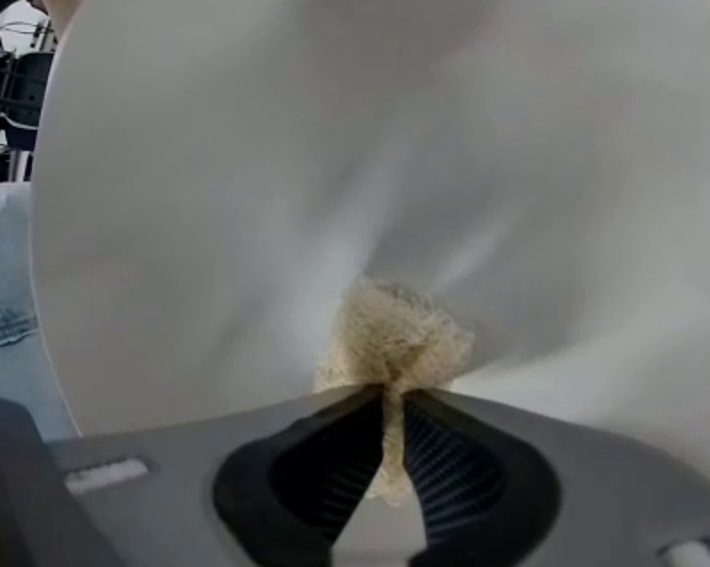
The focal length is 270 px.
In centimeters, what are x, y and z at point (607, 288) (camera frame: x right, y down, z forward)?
(10.2, 0.5, 8.3)

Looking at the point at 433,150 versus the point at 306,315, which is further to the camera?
the point at 306,315

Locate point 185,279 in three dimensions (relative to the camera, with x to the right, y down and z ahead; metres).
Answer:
(-0.084, 0.000, 0.126)

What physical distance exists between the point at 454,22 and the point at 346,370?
0.506 ft

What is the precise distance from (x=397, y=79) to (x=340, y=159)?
0.04 metres

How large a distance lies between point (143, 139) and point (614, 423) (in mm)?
282

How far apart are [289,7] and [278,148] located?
62 mm

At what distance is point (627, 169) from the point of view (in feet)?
0.22

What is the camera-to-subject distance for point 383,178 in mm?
97

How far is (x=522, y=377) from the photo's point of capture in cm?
10.3

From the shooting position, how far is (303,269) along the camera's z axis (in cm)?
11.2

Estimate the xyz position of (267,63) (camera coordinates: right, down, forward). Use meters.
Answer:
(-0.039, -0.089, 0.089)

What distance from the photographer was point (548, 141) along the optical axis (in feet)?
0.25

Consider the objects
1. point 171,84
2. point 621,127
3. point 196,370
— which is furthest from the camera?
point 196,370

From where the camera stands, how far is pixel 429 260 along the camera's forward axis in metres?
0.10

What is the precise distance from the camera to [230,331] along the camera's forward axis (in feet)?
0.42

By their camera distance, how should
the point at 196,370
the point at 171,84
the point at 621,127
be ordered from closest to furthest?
the point at 621,127
the point at 171,84
the point at 196,370

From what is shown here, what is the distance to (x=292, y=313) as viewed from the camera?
0.390 ft

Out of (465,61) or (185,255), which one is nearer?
(465,61)

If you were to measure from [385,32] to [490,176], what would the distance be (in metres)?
0.07

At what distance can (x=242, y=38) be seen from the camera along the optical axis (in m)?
0.09

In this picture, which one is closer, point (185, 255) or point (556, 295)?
point (556, 295)
